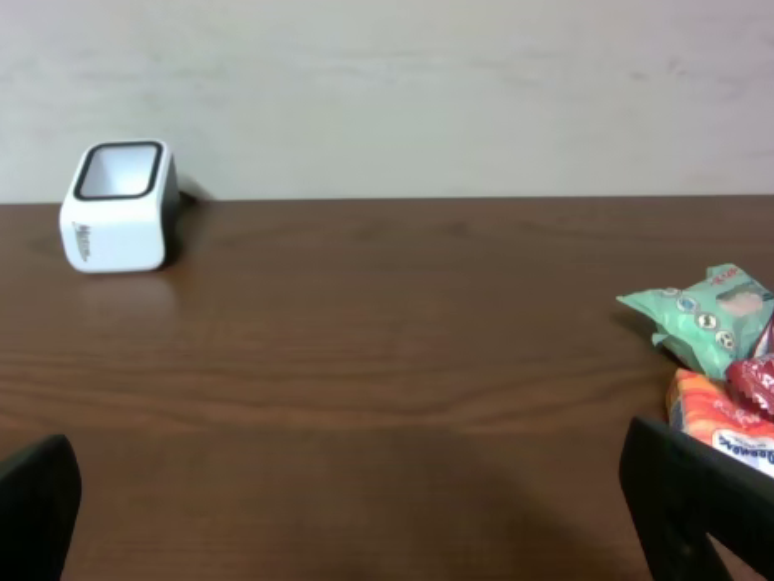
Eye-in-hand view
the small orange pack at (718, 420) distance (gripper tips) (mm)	254
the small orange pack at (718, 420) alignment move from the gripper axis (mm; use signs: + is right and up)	(186, -101)
